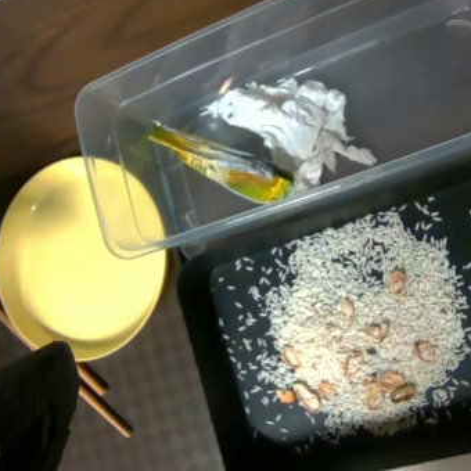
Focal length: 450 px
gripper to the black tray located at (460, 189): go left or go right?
right
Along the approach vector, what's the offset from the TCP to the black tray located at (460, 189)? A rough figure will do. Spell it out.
twenty-five centimetres
